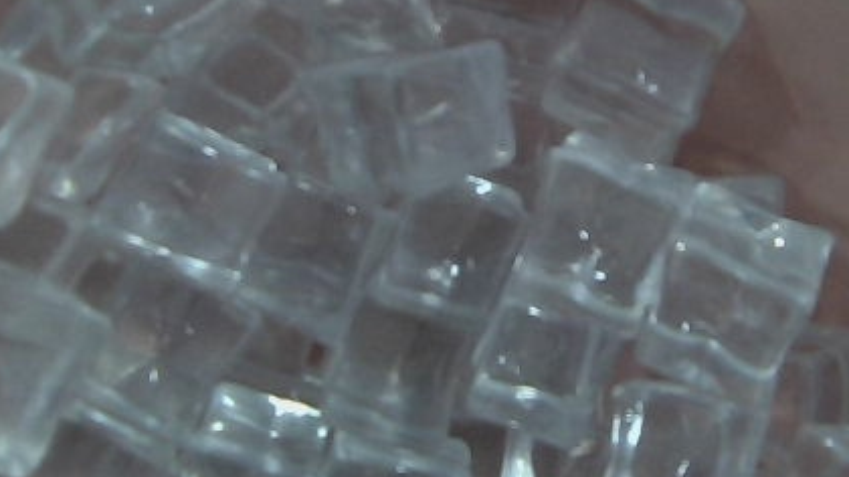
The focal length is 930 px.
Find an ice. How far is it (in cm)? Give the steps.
Pixel: (641, 47)
Opposite edges: (572, 20), (706, 87)
Size in pixels = √((706 - 572)² + (87 - 20)²) = 150 px
Actual size ≈ 2.2 cm
Depth = focal length · actual size / size in pixels = 930 · 2.2 / 150 = 13.6 cm
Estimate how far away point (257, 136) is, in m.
0.141
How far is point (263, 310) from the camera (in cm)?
14.7
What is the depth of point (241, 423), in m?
0.146
